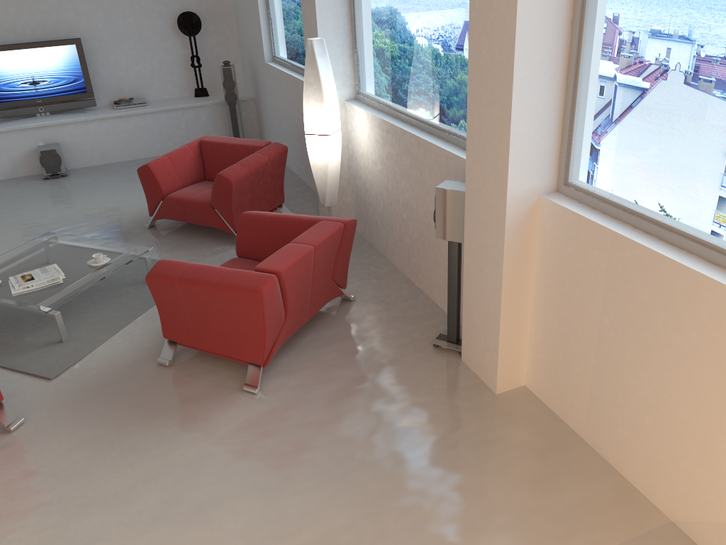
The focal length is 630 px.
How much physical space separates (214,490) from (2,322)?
2.65 metres

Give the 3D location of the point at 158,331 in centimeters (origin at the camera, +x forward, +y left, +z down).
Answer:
(453, 147, 43)

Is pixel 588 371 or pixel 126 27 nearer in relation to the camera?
pixel 588 371

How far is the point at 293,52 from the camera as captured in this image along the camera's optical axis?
710 centimetres

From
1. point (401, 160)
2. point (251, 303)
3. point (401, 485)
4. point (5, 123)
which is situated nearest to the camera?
point (401, 485)

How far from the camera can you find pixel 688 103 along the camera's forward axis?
2.43m

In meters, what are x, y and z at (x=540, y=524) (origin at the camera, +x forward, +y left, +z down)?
(2.85, -0.81, 1.14)

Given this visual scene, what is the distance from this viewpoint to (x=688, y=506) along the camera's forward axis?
2.71 m

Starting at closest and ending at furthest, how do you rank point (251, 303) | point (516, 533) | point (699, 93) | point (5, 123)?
point (699, 93)
point (516, 533)
point (251, 303)
point (5, 123)

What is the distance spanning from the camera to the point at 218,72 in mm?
9146

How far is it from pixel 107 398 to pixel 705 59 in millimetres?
3578

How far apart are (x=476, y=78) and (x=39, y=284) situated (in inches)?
135

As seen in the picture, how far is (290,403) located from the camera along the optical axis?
3720mm

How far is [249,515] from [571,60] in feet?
8.60

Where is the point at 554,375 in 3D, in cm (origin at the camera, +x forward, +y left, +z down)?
(345, -105, 56)

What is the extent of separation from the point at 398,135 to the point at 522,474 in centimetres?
258

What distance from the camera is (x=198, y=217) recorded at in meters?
5.85

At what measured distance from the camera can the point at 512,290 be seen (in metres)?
3.41

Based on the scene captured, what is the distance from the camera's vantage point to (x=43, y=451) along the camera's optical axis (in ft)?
11.3

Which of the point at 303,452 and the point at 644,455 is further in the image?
the point at 303,452

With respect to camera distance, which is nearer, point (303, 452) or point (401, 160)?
point (303, 452)

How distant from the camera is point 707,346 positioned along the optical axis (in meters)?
2.44

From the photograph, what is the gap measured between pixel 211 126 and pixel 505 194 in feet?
21.6
